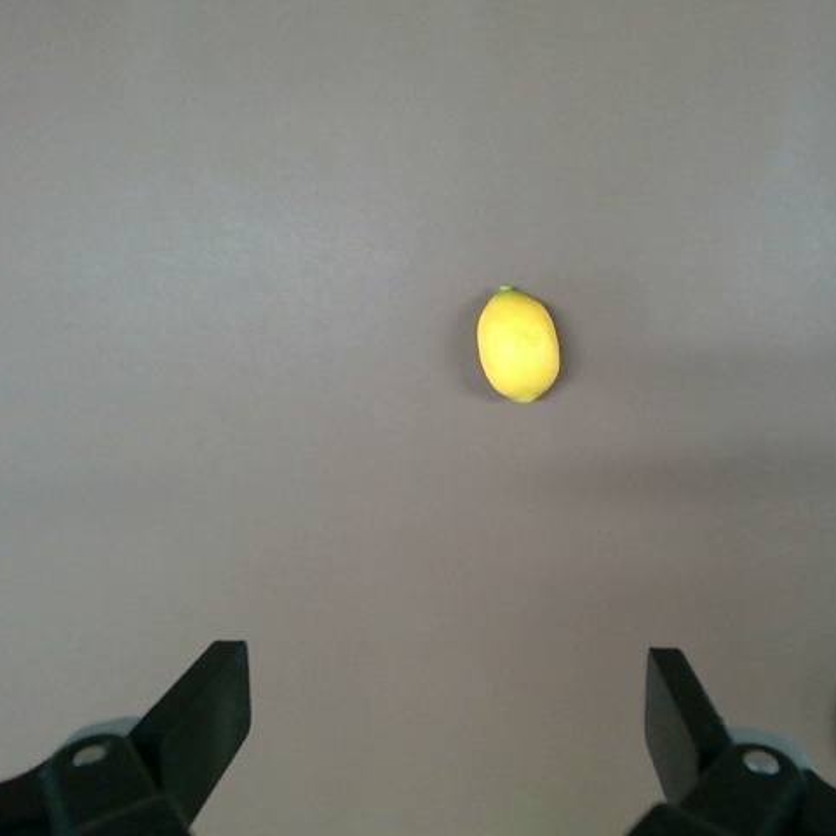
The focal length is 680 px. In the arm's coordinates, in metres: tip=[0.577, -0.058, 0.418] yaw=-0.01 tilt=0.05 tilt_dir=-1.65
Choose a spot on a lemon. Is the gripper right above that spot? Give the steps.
Lemon: pixel (518, 343)
Spot straight below the gripper: (481, 431)
Error right in the picture ≈ 0.030 m
Error up in the picture ≈ 0.074 m
Picture right, in the arm's axes = (cos(yaw), sin(yaw)) = (cos(-0.01), sin(-0.01)) = (1.000, -0.010)
Picture up, in the arm's axes = (-sin(yaw), cos(yaw)) = (0.010, 1.000)
Move = error right × picture right + error up × picture up = 0.030 × (1.000, -0.010) + 0.074 × (0.010, 1.000) = (0.031, 0.074) m
New position = tip + move = (0.577, -0.058) + (0.031, 0.074) = (0.608, 0.016) m
Length of the move = √(0.031² + 0.074²) = 0.080 m
Lined up (within 0.02 m)? 0.080 ≥ 0.02, so no
